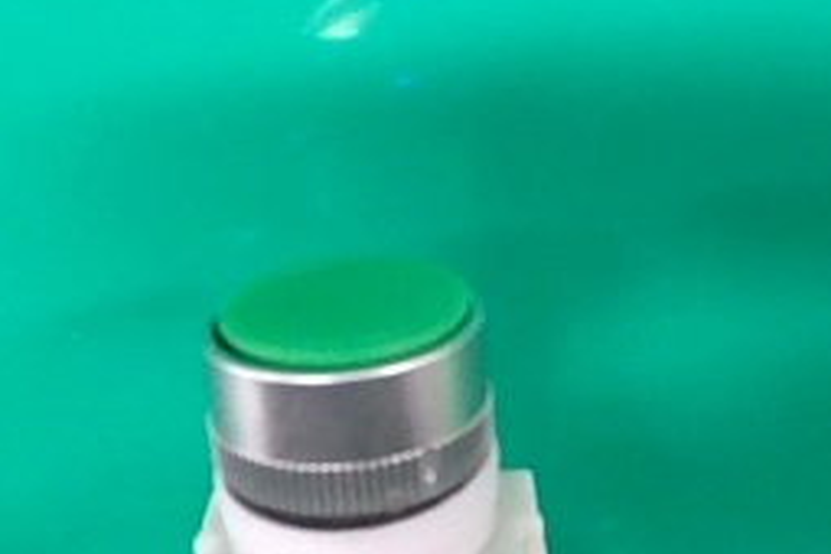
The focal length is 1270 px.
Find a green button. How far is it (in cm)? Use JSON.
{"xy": [350, 311], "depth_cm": 12.2}
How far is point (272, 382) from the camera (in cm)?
11.3
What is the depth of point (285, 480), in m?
0.116
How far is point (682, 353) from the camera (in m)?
0.170
